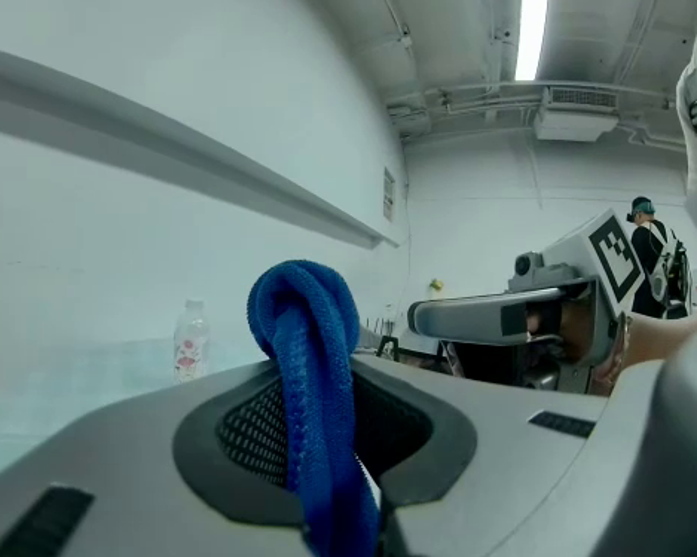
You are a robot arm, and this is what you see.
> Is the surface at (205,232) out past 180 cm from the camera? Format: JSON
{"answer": false}
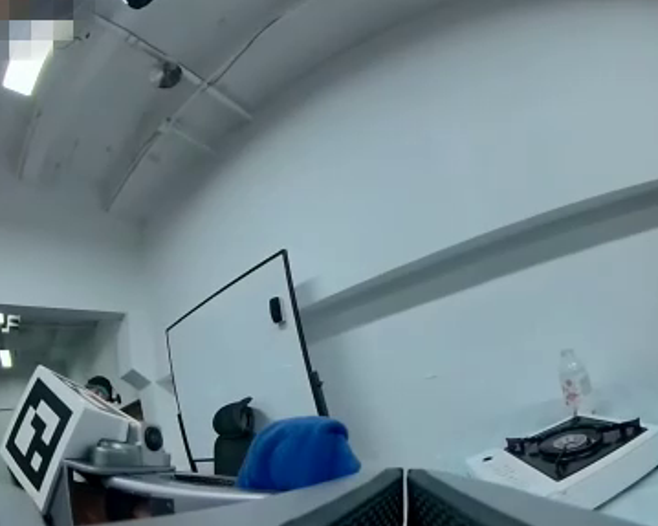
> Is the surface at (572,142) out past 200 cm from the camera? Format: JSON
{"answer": false}
